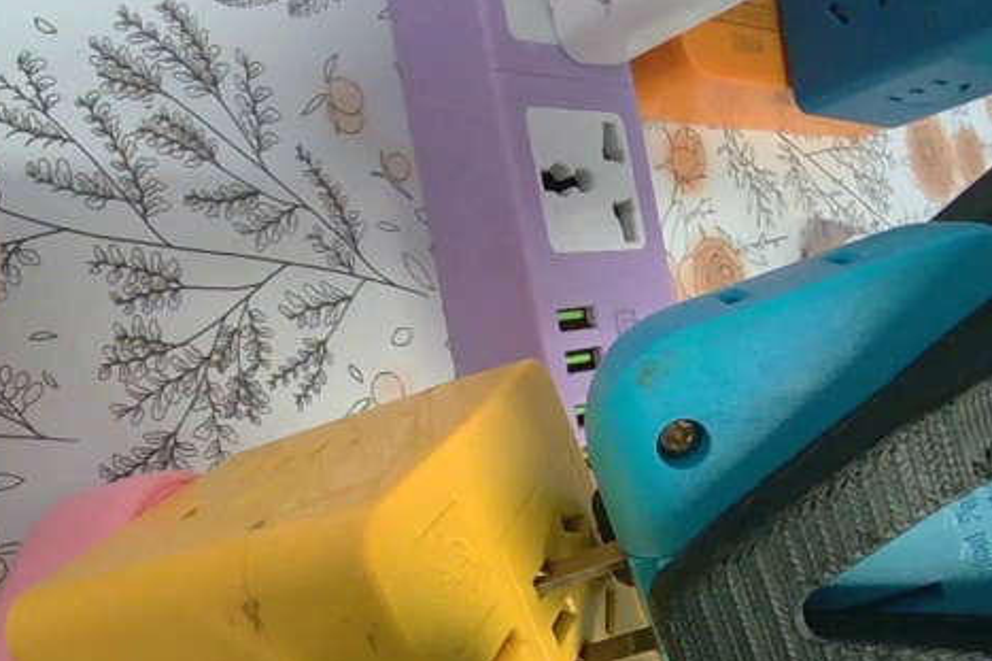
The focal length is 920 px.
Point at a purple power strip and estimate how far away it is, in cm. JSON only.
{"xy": [481, 77], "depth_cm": 20.5}
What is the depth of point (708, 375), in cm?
10.0
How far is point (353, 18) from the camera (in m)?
0.22
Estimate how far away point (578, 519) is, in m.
0.13
